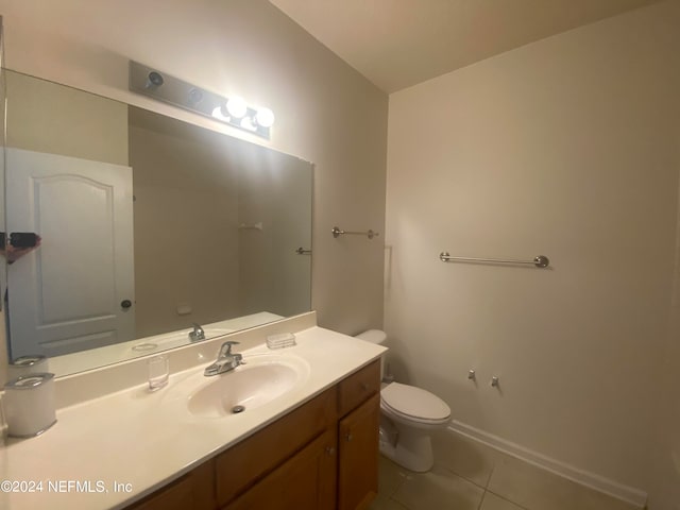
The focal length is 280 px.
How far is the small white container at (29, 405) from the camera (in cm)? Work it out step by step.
Opposite edges: (29, 374), (29, 437)
True size ≈ 15.9 cm
Size in pixels = 437 - 374 = 63 px
Depth = focal length * true size / size in pixels = 280 * 15.9 / 63 = 70.7 cm
